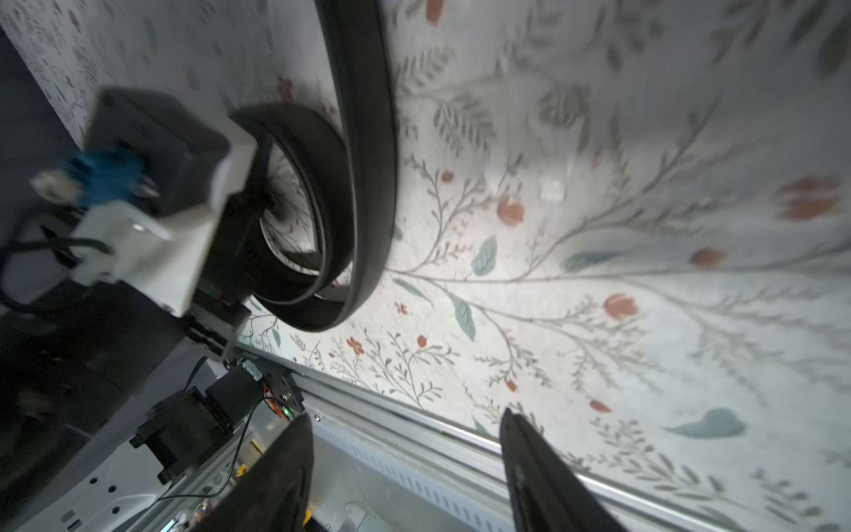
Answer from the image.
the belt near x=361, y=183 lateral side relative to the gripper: left
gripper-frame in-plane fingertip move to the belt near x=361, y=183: left by 1.0 inches; up by 2.2 inches
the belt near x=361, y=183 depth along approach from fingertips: 2.9 inches
